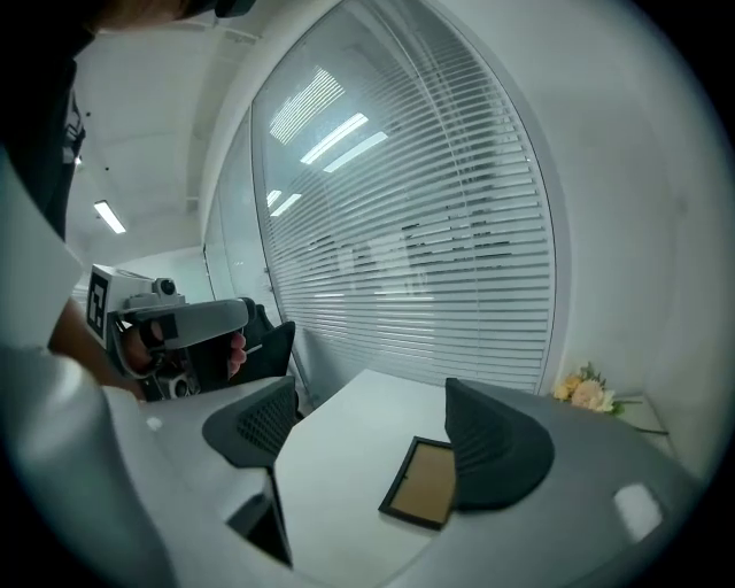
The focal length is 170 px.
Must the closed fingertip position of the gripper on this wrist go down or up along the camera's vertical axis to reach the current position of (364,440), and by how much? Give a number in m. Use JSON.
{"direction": "down", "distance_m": 0.251}

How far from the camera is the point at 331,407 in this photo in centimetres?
39.8

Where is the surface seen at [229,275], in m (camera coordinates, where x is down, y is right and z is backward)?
(-0.182, -1.476, -1.568)

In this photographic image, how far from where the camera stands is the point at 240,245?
1.099m

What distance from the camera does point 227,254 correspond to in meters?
1.422

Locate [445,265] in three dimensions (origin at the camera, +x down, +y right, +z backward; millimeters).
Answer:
(-59, 176, -368)

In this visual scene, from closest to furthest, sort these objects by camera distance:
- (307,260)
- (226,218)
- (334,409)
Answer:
(334,409), (307,260), (226,218)

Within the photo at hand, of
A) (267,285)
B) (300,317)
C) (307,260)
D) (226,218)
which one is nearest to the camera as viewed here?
(307,260)

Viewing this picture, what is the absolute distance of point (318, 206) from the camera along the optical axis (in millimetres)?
548

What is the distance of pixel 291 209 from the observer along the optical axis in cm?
64.8

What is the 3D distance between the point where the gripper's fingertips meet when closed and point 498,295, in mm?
352

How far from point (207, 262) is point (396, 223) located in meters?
3.833

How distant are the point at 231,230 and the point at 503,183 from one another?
173.5 cm

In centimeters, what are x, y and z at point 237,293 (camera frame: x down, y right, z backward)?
(1.4, -130.0, -150.2)

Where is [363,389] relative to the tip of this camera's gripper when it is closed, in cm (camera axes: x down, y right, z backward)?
(22.4, -0.2, -34.4)

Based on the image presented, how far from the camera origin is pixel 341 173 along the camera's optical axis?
0.460m

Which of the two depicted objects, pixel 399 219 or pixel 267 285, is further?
pixel 267 285

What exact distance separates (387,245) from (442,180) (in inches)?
7.98

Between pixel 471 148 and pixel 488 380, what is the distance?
532 mm

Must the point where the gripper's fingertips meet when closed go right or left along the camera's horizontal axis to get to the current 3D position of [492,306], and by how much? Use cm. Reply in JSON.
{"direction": "right", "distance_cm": 27.4}

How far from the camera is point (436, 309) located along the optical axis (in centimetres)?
40.2

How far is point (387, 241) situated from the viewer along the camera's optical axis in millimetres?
440

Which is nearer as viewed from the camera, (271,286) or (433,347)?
(433,347)

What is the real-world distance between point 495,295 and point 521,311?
0.066 m

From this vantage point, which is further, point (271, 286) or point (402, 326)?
point (271, 286)

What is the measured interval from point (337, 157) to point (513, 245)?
53.0cm

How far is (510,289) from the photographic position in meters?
0.294
